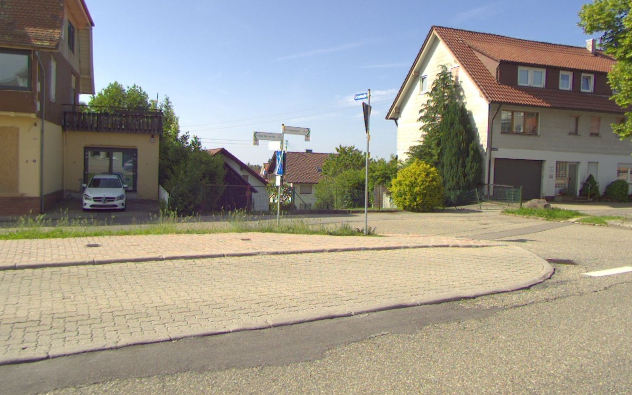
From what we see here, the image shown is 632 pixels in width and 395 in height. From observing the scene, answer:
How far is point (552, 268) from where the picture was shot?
27.3 feet

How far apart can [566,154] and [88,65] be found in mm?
30676

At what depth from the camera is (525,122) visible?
29.4 meters

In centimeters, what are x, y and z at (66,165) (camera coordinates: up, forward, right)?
(164, 2305, -1316)

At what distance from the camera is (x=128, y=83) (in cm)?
4429

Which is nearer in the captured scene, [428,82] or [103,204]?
[103,204]

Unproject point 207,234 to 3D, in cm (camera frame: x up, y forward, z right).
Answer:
(-69, 877, -211)

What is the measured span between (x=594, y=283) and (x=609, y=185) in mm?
27810

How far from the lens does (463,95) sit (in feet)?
96.3

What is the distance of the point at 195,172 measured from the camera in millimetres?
19597

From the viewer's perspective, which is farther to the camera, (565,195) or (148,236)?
(565,195)

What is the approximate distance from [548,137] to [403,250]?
2451cm

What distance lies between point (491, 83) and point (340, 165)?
82.0ft

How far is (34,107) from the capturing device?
17416 mm

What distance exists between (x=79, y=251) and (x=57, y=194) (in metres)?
17.4

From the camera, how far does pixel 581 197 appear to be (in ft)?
99.8

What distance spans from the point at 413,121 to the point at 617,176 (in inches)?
514

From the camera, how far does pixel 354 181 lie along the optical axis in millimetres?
41073

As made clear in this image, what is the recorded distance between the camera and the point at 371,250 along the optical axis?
8813 millimetres

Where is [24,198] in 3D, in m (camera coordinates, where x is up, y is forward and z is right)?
(-0.06, 18.01, -12.11)

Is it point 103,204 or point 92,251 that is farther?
point 103,204

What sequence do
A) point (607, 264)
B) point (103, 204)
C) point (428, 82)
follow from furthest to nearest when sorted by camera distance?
point (428, 82) → point (103, 204) → point (607, 264)

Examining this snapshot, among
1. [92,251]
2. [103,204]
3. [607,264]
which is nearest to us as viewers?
[92,251]
